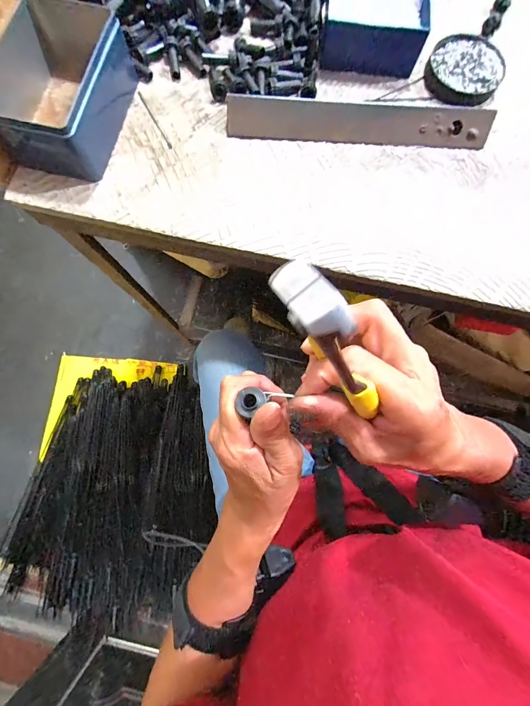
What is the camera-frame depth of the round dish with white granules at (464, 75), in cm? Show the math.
Opposite edges: (424, 70), (505, 70)
True span across the view: about 9.4 cm
Span in the image = 505 - 424 = 81 px
Focal length: about 320 px
Distance = focal length * true span / span in the image = 320 * 9.4 / 81 = 37.1 cm
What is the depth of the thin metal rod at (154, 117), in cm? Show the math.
Opposite edges: (137, 91), (171, 149)
True span across the view: about 7.5 cm
Span in the image = sqrt((171 - 137)^2 + (149 - 91)^2) = 67 px
Distance = focal length * true span / span in the image = 320 * 7.5 / 67 = 35.8 cm
